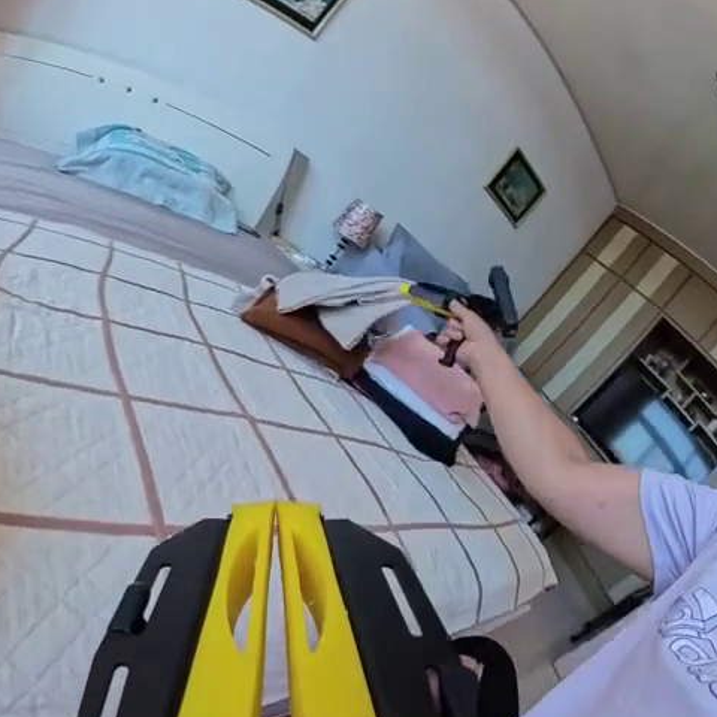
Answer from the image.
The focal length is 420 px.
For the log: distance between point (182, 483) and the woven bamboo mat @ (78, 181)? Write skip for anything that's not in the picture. skip
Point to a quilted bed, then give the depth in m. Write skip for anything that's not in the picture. (136, 408), 0.5 m
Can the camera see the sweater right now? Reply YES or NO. YES.
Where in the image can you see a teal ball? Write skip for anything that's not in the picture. skip
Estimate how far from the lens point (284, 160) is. Approx. 2.5 m.
